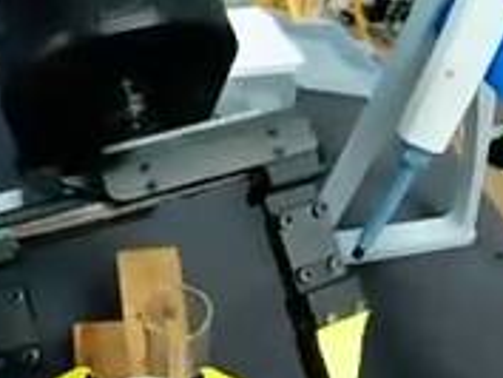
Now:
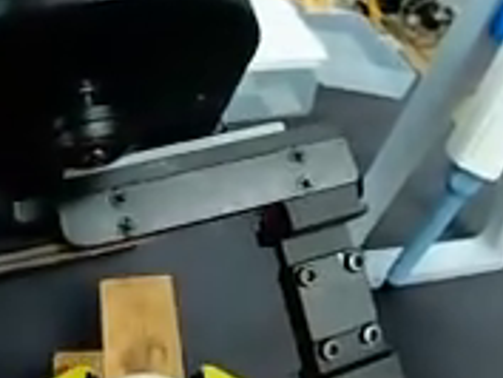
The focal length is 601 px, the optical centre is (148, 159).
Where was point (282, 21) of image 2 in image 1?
[263, 32]
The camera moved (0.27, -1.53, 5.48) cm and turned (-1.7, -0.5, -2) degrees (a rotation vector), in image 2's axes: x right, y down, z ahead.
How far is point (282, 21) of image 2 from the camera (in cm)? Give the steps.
Match in image 1: (263, 32)
Lens distortion: too large to triangulate
Depth ~ 54.8 cm
